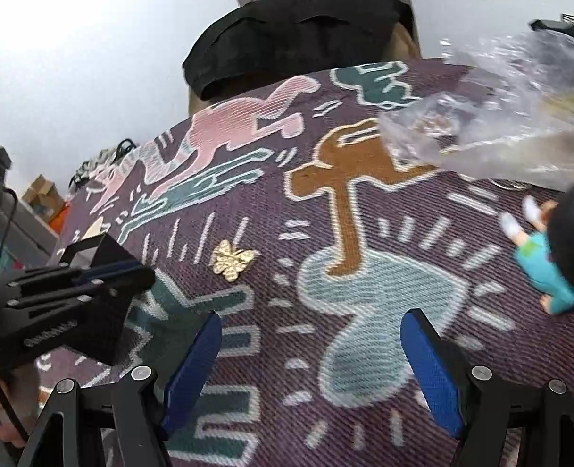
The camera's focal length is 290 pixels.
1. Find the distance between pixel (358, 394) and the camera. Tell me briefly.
From the lens, pixel (358, 394) is about 140 mm away.
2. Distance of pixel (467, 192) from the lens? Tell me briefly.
From the lens, pixel (467, 192) is about 193 mm away.
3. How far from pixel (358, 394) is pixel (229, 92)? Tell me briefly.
The vector from pixel (229, 92) to pixel (358, 394) has a length of 598 mm.
